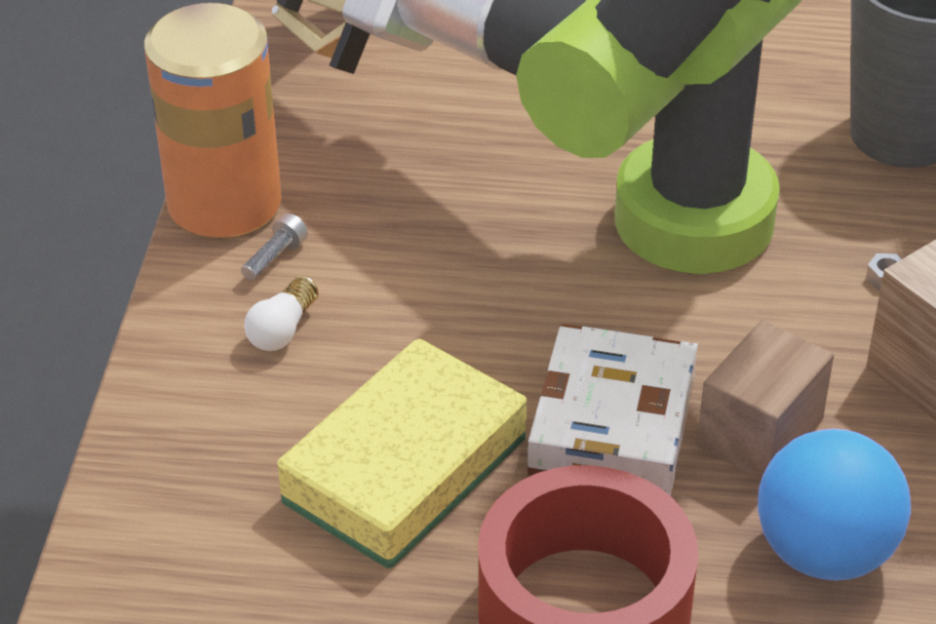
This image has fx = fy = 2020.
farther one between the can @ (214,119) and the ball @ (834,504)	the can
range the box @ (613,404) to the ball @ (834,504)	14 centimetres
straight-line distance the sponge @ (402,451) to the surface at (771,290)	25 centimetres
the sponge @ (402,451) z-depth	99 centimetres
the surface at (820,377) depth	102 centimetres
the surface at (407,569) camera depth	98 centimetres
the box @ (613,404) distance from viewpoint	102 centimetres
